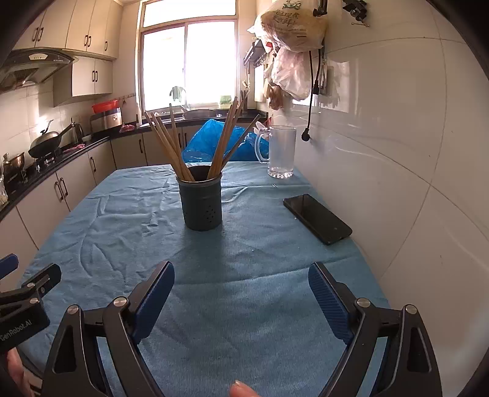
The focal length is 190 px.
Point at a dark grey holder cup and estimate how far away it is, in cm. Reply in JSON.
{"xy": [201, 196], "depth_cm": 30.2}
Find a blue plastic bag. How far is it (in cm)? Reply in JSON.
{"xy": [201, 148], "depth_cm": 84.6}
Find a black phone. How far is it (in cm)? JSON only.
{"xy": [328, 228], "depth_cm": 33.6}
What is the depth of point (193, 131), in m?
1.430
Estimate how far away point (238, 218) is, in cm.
37.9
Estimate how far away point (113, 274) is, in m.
0.239
